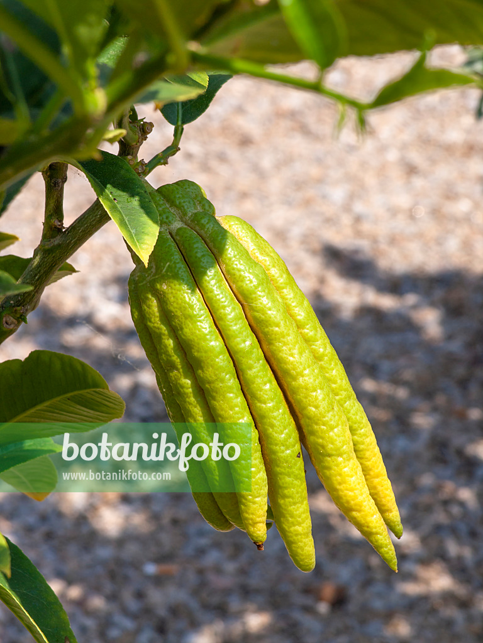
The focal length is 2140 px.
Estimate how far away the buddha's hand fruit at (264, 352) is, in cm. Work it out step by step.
Edges: (178, 181), (310, 570)
Physical size ~ 16.4 cm
Size in the image = sqrt((310 - 178)**2 + (570 - 181)**2) = 411 px
Depth = focal length * physical size / size in the image = 2140 * 16.4 / 411 = 85.4 cm
